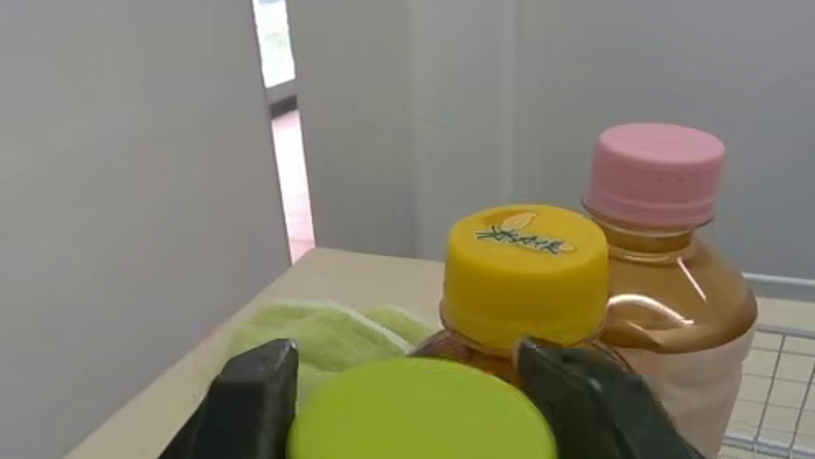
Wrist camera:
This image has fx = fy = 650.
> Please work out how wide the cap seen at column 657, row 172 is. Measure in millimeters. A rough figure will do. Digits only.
30
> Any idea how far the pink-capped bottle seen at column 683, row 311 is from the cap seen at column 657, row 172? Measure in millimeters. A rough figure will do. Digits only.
38
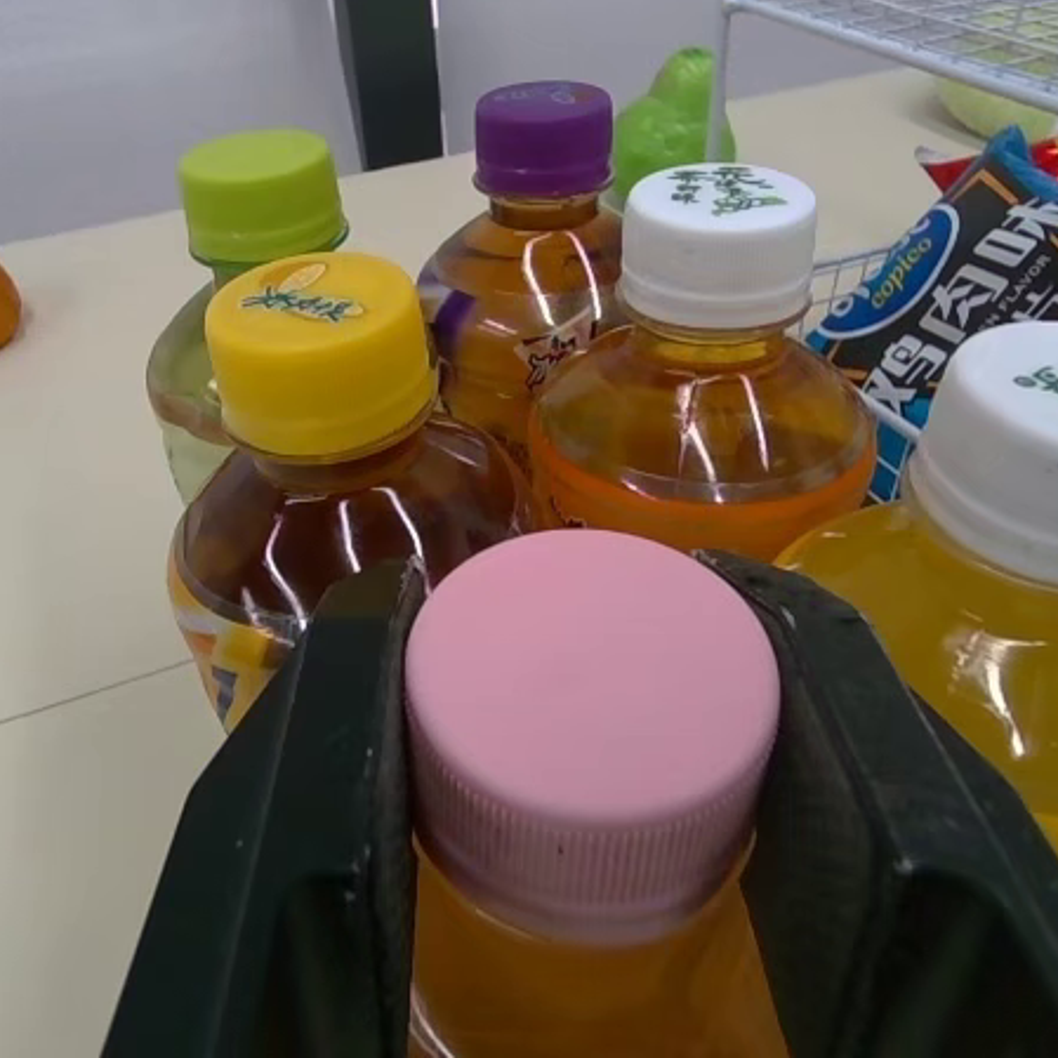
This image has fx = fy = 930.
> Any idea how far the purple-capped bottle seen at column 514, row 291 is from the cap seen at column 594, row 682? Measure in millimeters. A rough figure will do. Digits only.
143
